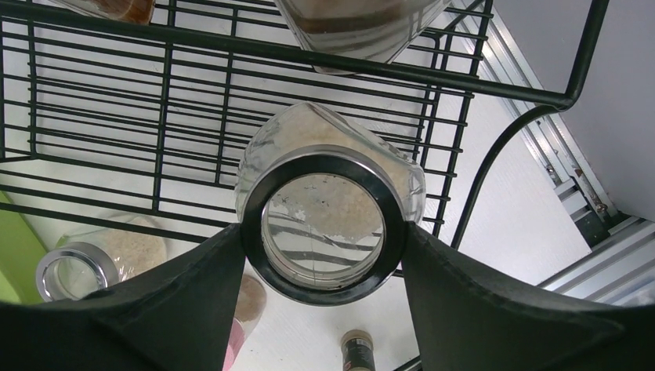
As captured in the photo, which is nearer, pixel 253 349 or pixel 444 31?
pixel 444 31

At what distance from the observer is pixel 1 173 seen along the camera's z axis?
0.398 meters

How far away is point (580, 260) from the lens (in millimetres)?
398

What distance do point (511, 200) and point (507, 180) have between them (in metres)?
0.023

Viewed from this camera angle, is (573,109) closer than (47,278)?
No

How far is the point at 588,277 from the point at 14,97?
695 mm

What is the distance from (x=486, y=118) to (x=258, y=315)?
344mm

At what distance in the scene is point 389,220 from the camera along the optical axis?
0.427 ft

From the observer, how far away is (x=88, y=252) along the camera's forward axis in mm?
303

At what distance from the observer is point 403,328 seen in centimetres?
41.5

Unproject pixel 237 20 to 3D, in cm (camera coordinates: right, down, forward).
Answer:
(-9.4, -17.2, 35.2)

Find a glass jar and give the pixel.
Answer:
(323, 154)

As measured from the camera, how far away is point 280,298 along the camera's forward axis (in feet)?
1.355

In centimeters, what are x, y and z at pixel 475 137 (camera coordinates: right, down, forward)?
(16.3, -5.3, 37.3)

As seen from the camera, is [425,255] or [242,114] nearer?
[425,255]

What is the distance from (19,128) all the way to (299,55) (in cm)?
41.5

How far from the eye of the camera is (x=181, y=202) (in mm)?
393

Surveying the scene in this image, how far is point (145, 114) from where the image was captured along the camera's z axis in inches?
14.81
